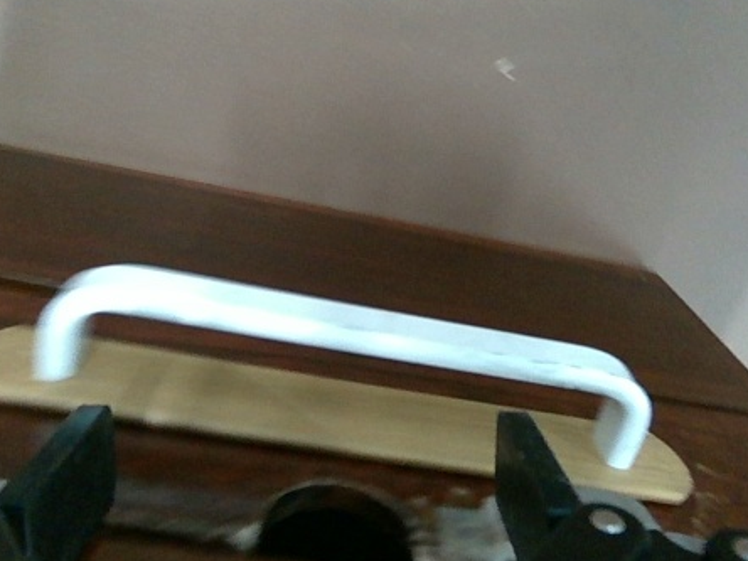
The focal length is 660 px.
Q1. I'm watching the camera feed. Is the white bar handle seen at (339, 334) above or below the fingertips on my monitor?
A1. above

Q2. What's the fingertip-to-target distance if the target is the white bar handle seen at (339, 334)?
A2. 1.3in

